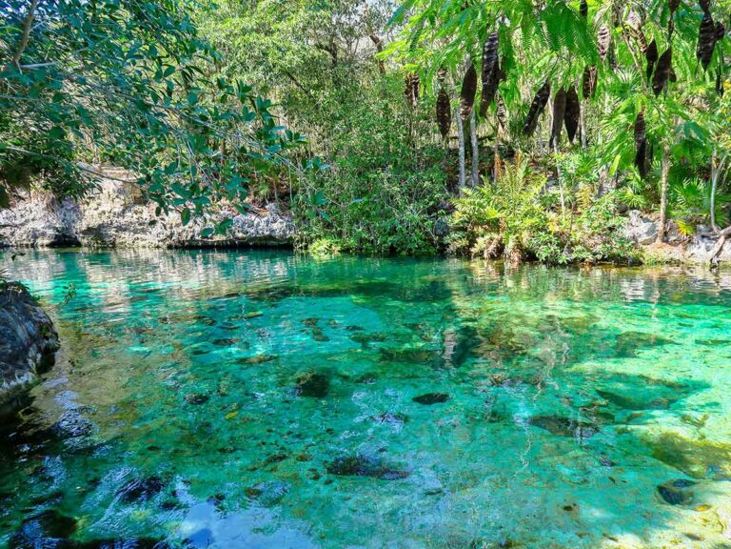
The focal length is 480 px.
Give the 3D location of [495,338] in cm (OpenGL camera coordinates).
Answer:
(191, -94, -712)

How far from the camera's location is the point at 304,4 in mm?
19766

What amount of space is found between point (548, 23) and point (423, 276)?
440 inches

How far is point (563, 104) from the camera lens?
3.00 m

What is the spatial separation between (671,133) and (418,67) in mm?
1801

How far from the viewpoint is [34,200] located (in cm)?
2528

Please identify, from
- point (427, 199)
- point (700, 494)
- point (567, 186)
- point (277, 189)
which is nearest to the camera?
point (700, 494)

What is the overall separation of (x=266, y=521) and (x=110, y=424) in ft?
7.41

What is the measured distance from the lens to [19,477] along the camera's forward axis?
3.66m

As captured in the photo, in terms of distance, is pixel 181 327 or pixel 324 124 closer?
pixel 181 327

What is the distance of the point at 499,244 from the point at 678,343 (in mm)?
9593

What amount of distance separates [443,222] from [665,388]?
14308 mm

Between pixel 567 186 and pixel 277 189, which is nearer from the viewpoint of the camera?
pixel 567 186

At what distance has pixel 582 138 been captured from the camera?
16578 mm

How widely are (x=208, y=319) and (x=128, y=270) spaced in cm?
948

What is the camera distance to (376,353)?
668 centimetres

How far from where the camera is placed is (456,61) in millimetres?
2744

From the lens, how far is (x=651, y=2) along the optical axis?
3.14m

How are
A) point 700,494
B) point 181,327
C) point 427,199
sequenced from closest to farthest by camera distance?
point 700,494 → point 181,327 → point 427,199

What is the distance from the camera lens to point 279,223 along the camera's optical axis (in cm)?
2303

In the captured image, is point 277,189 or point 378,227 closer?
point 378,227

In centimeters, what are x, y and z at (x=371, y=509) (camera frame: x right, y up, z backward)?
(4, -157, -324)

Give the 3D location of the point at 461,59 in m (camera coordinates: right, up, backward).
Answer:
(0.56, 1.25, -2.82)
